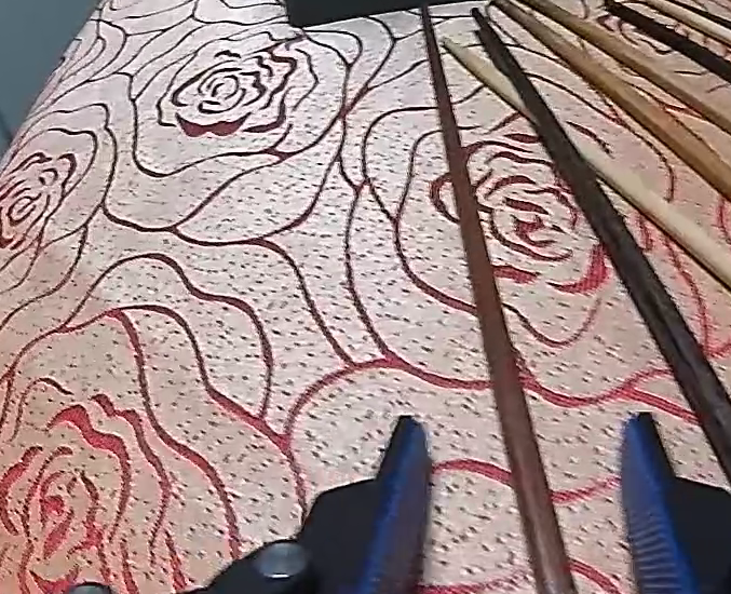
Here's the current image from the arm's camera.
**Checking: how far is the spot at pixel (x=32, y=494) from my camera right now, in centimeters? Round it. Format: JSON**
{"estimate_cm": 14}

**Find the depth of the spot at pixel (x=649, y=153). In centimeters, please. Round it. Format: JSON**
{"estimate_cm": 18}

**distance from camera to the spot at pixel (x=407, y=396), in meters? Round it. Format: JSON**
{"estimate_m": 0.14}

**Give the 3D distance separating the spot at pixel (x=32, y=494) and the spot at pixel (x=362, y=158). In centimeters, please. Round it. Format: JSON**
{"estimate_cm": 14}

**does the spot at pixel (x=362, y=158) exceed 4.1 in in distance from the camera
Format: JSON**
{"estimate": true}

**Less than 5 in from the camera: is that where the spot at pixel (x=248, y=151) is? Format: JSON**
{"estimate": false}

